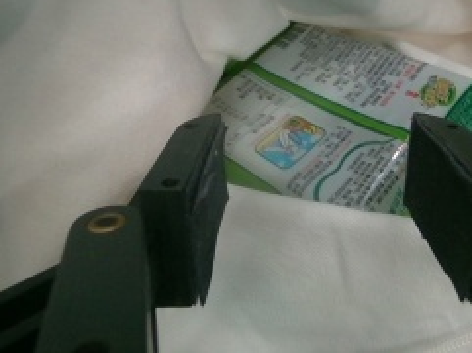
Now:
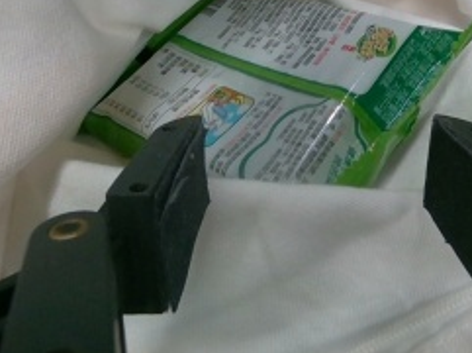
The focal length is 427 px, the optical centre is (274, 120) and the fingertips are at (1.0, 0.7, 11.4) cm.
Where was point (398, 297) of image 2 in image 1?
[446, 318]
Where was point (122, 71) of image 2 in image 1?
[211, 93]
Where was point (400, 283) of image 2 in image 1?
[449, 306]
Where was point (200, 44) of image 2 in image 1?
[275, 74]
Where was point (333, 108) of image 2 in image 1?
[398, 147]
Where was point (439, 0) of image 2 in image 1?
out of view
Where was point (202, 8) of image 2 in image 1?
[276, 41]
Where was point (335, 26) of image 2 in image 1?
[400, 72]
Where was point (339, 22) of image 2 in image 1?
[404, 69]
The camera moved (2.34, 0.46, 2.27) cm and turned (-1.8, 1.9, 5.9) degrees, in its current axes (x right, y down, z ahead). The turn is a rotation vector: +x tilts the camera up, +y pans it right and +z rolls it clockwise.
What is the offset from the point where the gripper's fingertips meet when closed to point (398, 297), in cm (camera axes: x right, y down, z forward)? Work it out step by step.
In image 1: (446, 318)
Lens distortion: small
Corrected for the turn = (446, 318) rotated by (1.8, -1.9, -5.9) degrees = (446, 282)
Disparity in x = 446 - 398 = 48 px
Pixels from centre = 446 - 274 = 172 px
Depth = (focal length * move right - pixels from centre * move ahead) / disparity = (427 * 2.34 - 172 * 2.27) / 48 = (999.18 - 390.44) / 48 = 608.74 / 48 = 12.7 cm
Right of the camera = (x - centre x) * depth / focal length = (398 - 274) * 12.7 / 427 = 3.7 cm
Down from the camera = (y - centre y) * depth / focal length = (297 - 120) * 12.7 / 427 = 5.3 cm
From the fingertips = (right, down, depth) - fingertips = (3.7, 5.3, 12.7) - (1.0, 0.7, 11.4) = (2.7, 4.6, 1.3) cm
Between the fingers? no
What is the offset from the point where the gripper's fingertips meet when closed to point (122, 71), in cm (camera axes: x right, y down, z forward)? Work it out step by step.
In image 1: (211, 93)
Lens distortion: small
Corrected for the turn = (211, 93) rotated by (1.8, -1.9, -5.9) degrees = (193, 87)
Disparity in x = 193 - 122 = 71 px
Pixels from centre = 193 - 274 = -81 px
Depth = (focal length * move right - pixels from centre * move ahead) / disparity = (427 * 2.34 - (-81) * 2.27) / 71 = (999.18 - (-183.87)) / 71 = 1183.05 / 71 = 16.7 cm
Right of the camera = (x - centre x) * depth / focal length = (122 - 274) * 16.7 / 427 = -5.9 cm
Down from the camera = (y - centre y) * depth / focal length = (71 - 120) * 16.7 / 427 = -1.9 cm
From the fingertips = (right, down, depth) - fingertips = (-5.9, -1.9, 16.7) - (1.0, 0.7, 11.4) = (-6.9, -2.6, 5.3) cm
Between the fingers? no
